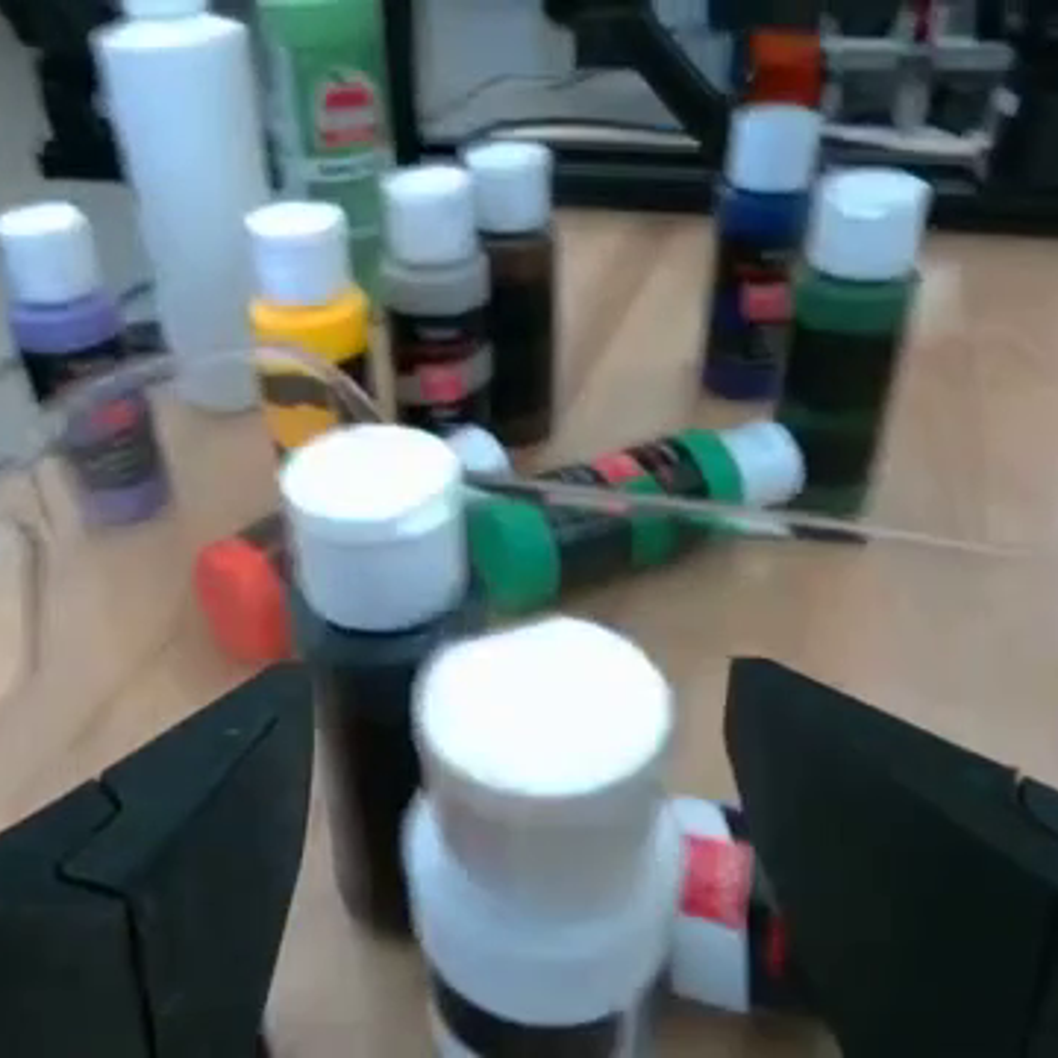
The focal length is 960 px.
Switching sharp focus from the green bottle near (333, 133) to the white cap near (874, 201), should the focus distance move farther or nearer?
Nearer
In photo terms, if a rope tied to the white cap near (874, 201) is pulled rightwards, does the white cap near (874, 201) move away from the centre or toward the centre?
Away from the centre
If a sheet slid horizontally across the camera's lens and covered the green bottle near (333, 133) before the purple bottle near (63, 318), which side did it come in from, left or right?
Right
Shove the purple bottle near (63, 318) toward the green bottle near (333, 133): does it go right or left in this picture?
Right
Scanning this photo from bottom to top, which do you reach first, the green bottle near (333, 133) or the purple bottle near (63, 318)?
The purple bottle
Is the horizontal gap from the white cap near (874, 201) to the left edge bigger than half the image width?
Yes
